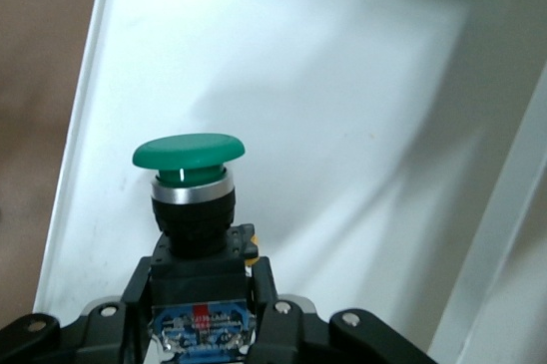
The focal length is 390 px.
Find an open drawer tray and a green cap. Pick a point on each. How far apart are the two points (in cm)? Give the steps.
Open drawer tray: pixel (307, 94), depth ≈ 24.0 cm
Green cap: pixel (188, 154), depth ≈ 12.9 cm
Difference across the image ≈ 7.0 cm
Depth difference = 24.0 - 12.9 = 11.1 cm
Distance = √(difference across the image² + depth difference²) = √(7.0² + 11.1²) = 13.1 cm
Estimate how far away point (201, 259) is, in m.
0.130
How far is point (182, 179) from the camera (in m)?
0.130
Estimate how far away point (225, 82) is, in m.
0.237
